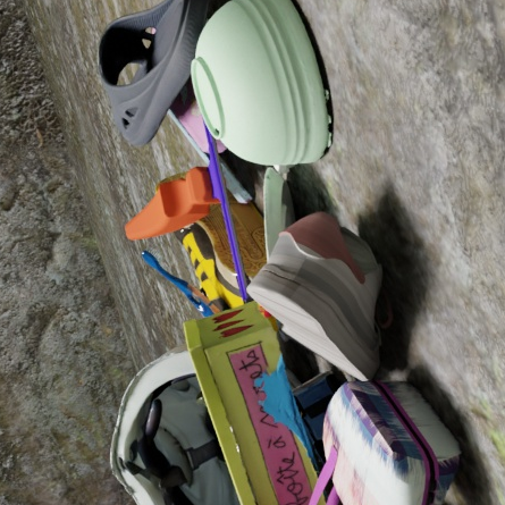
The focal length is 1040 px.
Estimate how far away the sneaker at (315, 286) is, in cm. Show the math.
Edge pixels: (251, 280), (379, 368)
Actual size parallel to the image plane ≈ 12.2 cm
Size in the image = √((379 - 251)² + (368 - 280)²) = 155 px
Depth = focal length · actual size / size in the image = 1040 · 12.2 / 155 = 81.9 cm
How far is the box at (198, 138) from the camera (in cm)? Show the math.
Edge pixels: (180, 88), (243, 203)
Actual size parallel to the image plane ≈ 14.4 cm
Size in the image = √((243 - 180)² + (203 - 88)²) = 131 px
Depth = focal length · actual size / size in the image = 1040 · 14.4 / 131 = 114.3 cm
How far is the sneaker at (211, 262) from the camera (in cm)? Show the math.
Edge pixels: (164, 277), (262, 211)
Actual size parallel to the image plane ≈ 13.0 cm
Size in the image = √((262 - 164)² + (277 - 211)²) = 118 px
Depth = focal length · actual size / size in the image = 1040 · 13.0 / 118 = 114.6 cm
